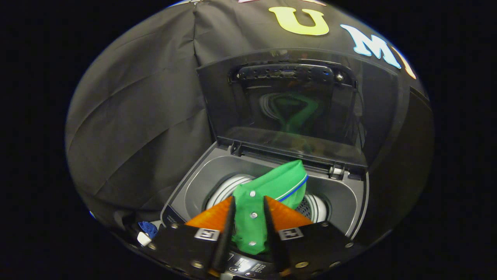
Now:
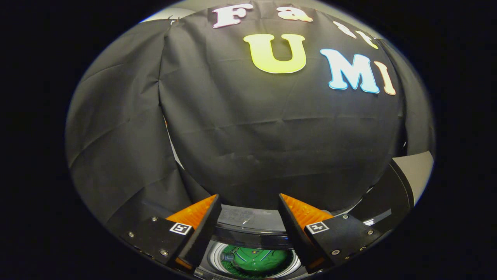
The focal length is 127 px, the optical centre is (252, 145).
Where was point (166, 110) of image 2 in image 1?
[200, 58]
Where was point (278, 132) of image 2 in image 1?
hidden
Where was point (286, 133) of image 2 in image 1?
hidden
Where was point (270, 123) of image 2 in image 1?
hidden
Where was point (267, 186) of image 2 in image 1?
hidden
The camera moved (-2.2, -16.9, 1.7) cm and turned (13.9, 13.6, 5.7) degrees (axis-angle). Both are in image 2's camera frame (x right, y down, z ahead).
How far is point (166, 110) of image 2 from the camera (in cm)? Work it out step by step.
In image 1: (200, 58)
Lens distortion: too large to triangulate
Depth by eye ~ 48.9 cm
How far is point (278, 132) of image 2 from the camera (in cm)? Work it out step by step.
In image 1: hidden, so can't triangulate
Depth by eye ~ 61.6 cm
